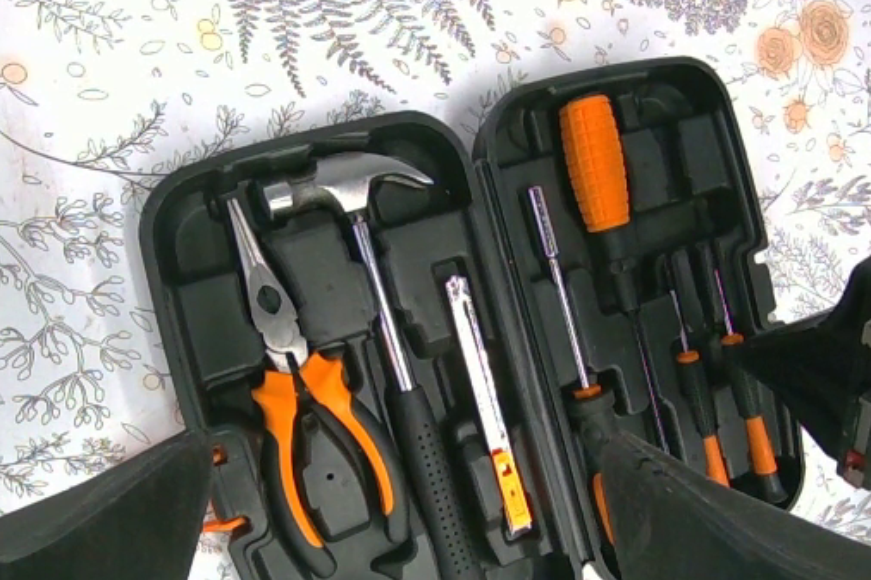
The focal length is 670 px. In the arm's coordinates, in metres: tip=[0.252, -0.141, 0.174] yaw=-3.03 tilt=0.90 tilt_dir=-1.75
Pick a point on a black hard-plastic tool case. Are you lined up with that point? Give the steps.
Black hard-plastic tool case: pixel (469, 224)
Where the gripper would land if lowered vertically: (297, 397)
Gap right in the image: about 0.076 m
Gap up in the image: about 0.075 m
Image right, in the arm's axes = (cos(yaw), sin(yaw)) = (cos(-3.03), sin(-3.03)) = (-0.994, -0.111)
Image up, in the arm's axes = (-sin(yaw), cos(yaw)) = (0.111, -0.994)
Move = gap right * image right + gap up * image up = 0.076 * (-0.994, -0.111) + 0.075 * (0.111, -0.994) = (-0.067, -0.083) m
Goal = tip + move = (0.252, -0.141) + (-0.067, -0.083) = (0.185, -0.224) m
Length of the move = sqrt((-0.067)^2 + (-0.083)^2) = 0.107 m
Lined up (within 0.02 m)? 0.107 >= 0.02, so no
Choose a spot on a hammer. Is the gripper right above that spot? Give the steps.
Hammer: pixel (341, 179)
Where the gripper would land if lowered vertically: (297, 397)
Gap right in the image: about 0.018 m
Gap up in the image: about 0.091 m
Image right, in the arm's axes = (cos(yaw), sin(yaw)) = (cos(-3.03), sin(-3.03)) = (-0.994, -0.111)
Image up, in the arm's axes = (-sin(yaw), cos(yaw)) = (0.111, -0.994)
Move = gap right * image right + gap up * image up = 0.018 * (-0.994, -0.111) + 0.091 * (0.111, -0.994) = (-0.008, -0.092) m
Goal = tip + move = (0.252, -0.141) + (-0.008, -0.092) = (0.244, -0.233) m
Length of the move = sqrt((-0.008)^2 + (-0.092)^2) = 0.092 m
Lined up (within 0.02 m)? 0.092 >= 0.02, so no
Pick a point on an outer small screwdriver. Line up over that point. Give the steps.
Outer small screwdriver: pixel (747, 394)
Where the gripper would land if lowered vertically: (297, 397)
Gap right in the image: about 0.239 m
Gap up in the image: about -0.005 m
Image right, in the arm's axes = (cos(yaw), sin(yaw)) = (cos(-3.03), sin(-3.03)) = (-0.994, -0.111)
Image up, in the arm's axes = (-sin(yaw), cos(yaw)) = (0.111, -0.994)
Move = gap right * image right + gap up * image up = 0.239 * (-0.994, -0.111) + (-0.005) * (0.111, -0.994) = (-0.238, -0.022) m
Goal = tip + move = (0.252, -0.141) + (-0.238, -0.022) = (0.014, -0.163) m
Length of the move = sqrt((-0.238)^2 + (-0.022)^2) = 0.239 m
Lined up before the move (within 0.02 m)? 0.239 >= 0.02, so no
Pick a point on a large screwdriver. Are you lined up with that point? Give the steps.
Large screwdriver: pixel (591, 136)
Where the gripper would land if lowered vertically: (297, 397)
Gap right in the image: about 0.135 m
Gap up in the image: about 0.120 m
Image right, in the arm's axes = (cos(yaw), sin(yaw)) = (cos(-3.03), sin(-3.03)) = (-0.994, -0.111)
Image up, in the arm's axes = (-sin(yaw), cos(yaw)) = (0.111, -0.994)
Move = gap right * image right + gap up * image up = 0.135 * (-0.994, -0.111) + 0.120 * (0.111, -0.994) = (-0.121, -0.134) m
Goal = tip + move = (0.252, -0.141) + (-0.121, -0.134) = (0.131, -0.275) m
Length of the move = sqrt((-0.121)^2 + (-0.134)^2) = 0.181 m
Lined up (within 0.02 m)? 0.181 >= 0.02, so no
